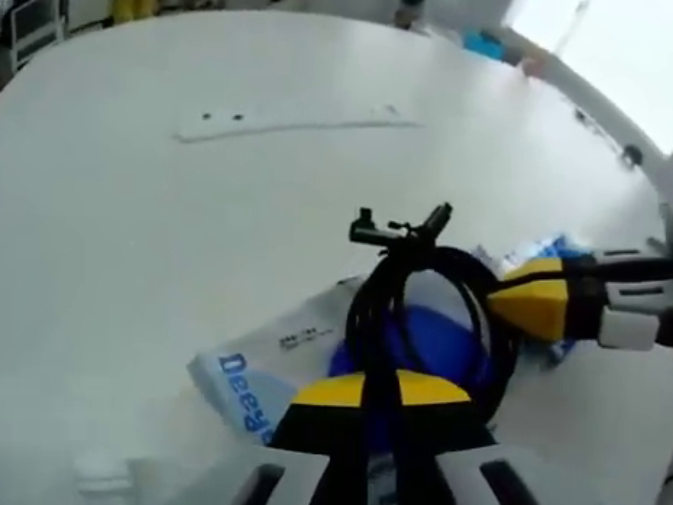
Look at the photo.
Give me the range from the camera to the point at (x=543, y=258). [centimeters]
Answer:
roughly 15.8 centimeters
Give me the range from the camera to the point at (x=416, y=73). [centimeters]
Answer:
roughly 50.4 centimeters
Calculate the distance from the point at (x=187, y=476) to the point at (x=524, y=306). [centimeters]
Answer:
roughly 19.7 centimeters
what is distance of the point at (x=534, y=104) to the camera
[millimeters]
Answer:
roughly 685 millimeters
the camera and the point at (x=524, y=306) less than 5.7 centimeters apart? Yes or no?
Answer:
no
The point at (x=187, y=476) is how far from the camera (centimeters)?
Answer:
roughly 11.2 centimeters
